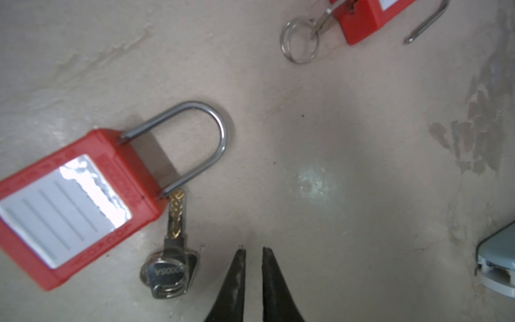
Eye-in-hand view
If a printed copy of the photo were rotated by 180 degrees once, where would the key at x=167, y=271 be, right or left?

Right

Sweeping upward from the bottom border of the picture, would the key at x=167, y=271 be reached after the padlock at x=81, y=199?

No

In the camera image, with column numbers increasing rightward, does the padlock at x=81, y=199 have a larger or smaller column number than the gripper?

Smaller

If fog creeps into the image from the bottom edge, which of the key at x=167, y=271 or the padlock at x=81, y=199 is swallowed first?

The key

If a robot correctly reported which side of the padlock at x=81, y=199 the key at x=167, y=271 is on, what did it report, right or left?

Right

